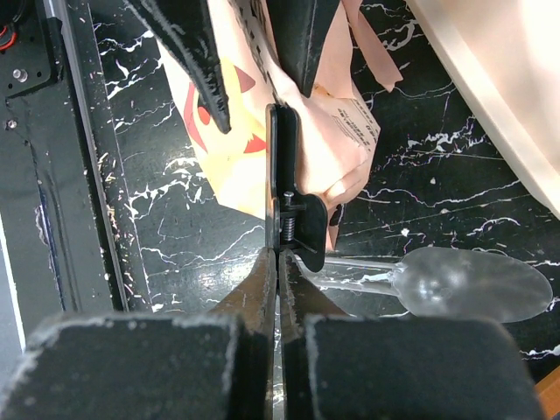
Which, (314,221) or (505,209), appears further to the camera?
(505,209)

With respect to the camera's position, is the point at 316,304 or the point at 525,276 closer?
the point at 316,304

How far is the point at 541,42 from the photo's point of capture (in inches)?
6.42

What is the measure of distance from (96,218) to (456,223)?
1.160ft

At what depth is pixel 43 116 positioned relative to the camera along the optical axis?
0.374 metres

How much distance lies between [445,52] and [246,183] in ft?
0.483

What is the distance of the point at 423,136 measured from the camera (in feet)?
0.954

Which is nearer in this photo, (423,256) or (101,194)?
(423,256)

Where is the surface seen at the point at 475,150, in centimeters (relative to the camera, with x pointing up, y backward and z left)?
(5.3, -28.2, -15.9)

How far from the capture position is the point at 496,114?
20.2 centimetres

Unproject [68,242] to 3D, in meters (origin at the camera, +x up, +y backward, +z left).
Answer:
(-0.032, -0.369, 0.233)

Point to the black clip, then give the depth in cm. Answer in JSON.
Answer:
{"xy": [282, 175], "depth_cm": 15.2}

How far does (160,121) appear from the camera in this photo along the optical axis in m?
0.346

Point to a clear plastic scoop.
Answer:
[477,283]

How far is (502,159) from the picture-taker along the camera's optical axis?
277 millimetres

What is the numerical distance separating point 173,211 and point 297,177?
0.733 ft

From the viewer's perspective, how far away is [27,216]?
0.377m

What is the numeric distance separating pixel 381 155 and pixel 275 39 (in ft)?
0.575

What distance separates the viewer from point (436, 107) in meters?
0.288
